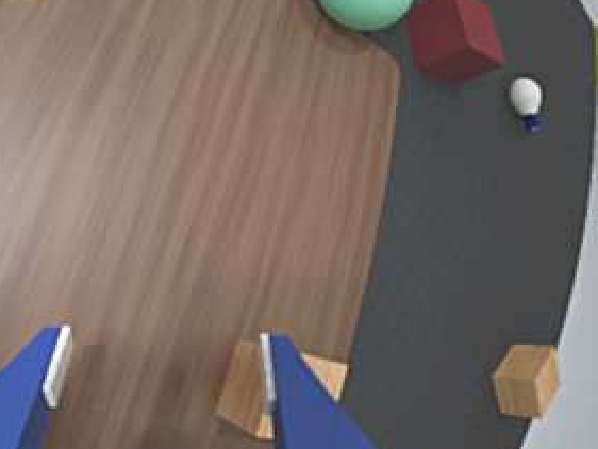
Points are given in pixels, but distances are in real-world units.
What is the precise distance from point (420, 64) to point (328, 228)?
173mm

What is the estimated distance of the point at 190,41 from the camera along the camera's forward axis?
24.1cm

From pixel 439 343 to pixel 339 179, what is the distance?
0.500ft

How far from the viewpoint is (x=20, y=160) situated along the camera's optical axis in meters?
0.18

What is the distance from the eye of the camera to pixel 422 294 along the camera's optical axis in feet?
1.08

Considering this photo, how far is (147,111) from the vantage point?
22.1 centimetres

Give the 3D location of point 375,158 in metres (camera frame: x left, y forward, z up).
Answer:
(-0.054, 0.314, 0.045)

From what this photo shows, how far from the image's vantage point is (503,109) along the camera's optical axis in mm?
445

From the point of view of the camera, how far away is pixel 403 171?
0.33 m

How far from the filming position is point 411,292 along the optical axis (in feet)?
1.06

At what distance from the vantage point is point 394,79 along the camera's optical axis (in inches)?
13.38

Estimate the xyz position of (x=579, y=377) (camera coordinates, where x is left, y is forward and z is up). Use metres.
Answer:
(-1.494, 2.013, -0.772)

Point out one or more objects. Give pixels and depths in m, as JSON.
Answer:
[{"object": "bulb", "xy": [526, 101], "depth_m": 0.433}, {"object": "block", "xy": [454, 37], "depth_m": 0.325}]

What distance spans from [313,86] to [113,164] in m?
0.14
